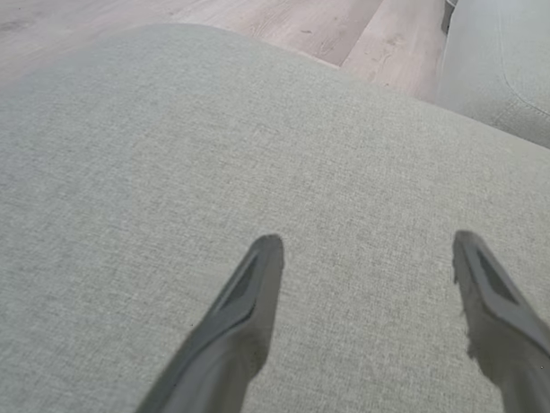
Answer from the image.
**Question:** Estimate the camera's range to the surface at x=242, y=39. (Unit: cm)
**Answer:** About 43.2 centimetres.

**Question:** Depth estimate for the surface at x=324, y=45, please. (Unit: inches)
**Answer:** About 51.6 inches.

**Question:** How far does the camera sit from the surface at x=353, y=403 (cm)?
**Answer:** About 17.6 centimetres.

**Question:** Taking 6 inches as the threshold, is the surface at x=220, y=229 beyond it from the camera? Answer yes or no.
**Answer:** Yes.

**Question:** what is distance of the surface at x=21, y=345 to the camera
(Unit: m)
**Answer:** About 0.184 metres.

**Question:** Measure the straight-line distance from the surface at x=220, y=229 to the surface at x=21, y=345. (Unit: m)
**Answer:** About 0.093 metres.

